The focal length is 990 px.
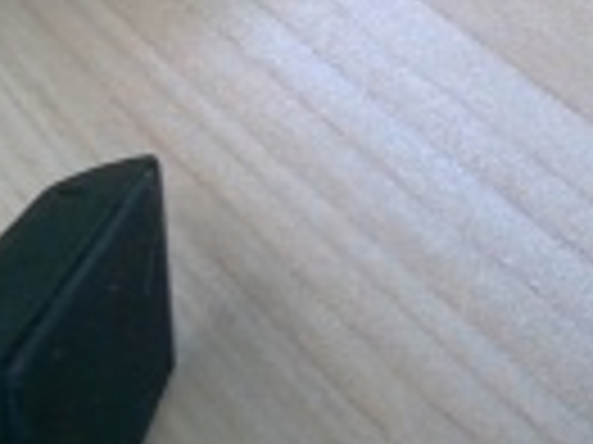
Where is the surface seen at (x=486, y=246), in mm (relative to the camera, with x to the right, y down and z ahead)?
(22, 3, 110)

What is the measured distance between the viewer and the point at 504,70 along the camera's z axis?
0.393 ft

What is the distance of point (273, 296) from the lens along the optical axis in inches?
4.33

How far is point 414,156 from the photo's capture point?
116mm

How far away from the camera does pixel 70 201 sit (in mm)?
84

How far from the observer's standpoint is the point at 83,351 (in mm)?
74

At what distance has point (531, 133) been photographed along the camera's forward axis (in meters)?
0.116

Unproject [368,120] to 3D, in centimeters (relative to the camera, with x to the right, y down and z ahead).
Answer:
(0.9, -1.2, 11.9)

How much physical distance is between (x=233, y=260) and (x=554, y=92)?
1.72 inches

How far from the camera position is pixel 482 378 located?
0.340 ft

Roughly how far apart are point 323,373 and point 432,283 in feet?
0.051

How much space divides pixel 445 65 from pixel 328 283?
0.032 m

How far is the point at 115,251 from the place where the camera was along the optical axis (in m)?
0.080

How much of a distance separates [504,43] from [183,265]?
0.158 feet

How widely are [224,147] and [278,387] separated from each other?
0.030m

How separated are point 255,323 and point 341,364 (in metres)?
0.010

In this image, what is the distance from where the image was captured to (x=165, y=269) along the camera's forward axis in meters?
0.097

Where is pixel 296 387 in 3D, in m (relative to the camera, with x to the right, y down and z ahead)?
(0.000, 0.017, 0.105)
